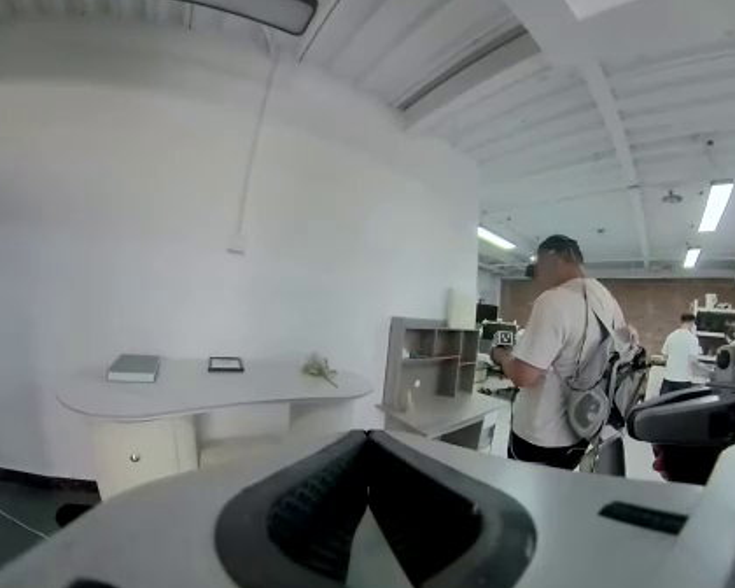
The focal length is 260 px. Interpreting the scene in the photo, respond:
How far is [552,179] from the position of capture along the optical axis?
2395mm

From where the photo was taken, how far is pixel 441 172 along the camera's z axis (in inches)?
82.14

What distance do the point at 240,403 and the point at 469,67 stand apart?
2167mm

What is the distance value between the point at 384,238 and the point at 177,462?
1600mm

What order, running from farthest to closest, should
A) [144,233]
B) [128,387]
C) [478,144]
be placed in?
[478,144]
[144,233]
[128,387]

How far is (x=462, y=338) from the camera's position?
6.711ft

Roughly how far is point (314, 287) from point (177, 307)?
71.1 centimetres

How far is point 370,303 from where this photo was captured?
5.511ft

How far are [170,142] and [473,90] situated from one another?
174.5 centimetres

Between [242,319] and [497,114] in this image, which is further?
[497,114]

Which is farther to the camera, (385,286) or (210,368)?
(385,286)

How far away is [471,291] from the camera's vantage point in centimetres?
224.4

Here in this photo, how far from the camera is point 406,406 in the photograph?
1621 mm

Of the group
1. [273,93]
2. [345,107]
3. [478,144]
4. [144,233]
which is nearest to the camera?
[144,233]

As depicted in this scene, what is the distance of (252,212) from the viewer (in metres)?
1.274

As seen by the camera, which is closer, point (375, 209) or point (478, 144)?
point (375, 209)

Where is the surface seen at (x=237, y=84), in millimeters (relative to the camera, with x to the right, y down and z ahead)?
(-728, -1189, 1181)

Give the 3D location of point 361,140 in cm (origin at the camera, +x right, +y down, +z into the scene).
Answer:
(-3.9, -103.1, 164.1)

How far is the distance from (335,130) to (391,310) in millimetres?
1239

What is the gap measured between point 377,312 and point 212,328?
0.980 m

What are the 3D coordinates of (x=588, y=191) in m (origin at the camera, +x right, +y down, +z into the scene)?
(2.543, -1.196, 2.430)

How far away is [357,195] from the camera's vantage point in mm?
1627

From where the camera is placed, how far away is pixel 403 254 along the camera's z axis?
1834mm
